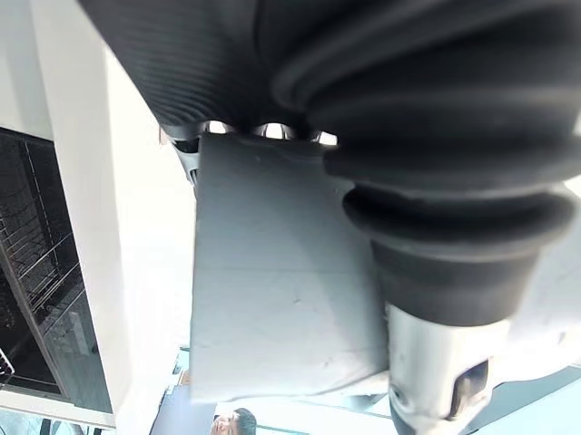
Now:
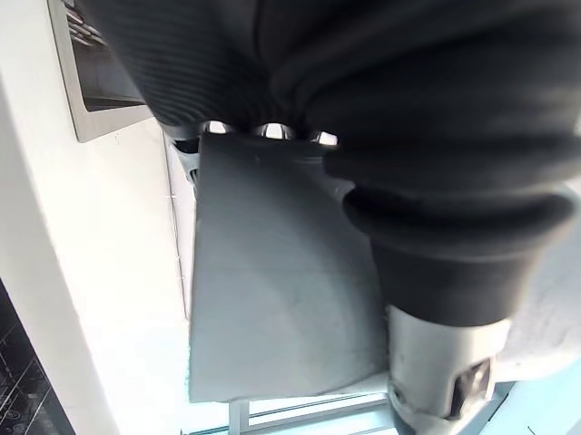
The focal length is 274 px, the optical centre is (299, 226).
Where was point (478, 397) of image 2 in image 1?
on the gripper
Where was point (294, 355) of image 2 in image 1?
moved
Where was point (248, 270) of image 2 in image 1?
moved
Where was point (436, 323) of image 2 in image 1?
on the gripper
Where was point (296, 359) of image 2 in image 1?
moved
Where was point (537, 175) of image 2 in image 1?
on the gripper
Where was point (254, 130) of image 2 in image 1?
on the gripper
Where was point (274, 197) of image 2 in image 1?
moved
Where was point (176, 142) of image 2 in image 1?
on the gripper
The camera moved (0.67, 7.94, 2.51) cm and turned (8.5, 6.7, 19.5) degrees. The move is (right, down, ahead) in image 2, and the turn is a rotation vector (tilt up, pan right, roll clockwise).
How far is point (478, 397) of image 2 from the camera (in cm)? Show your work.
Same point in image 1: it moves with the camera, so can't triangulate
Depth ~ 6.7 cm
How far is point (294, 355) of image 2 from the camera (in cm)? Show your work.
Same point in image 1: it moved, so can't triangulate
Depth ~ 7.5 cm
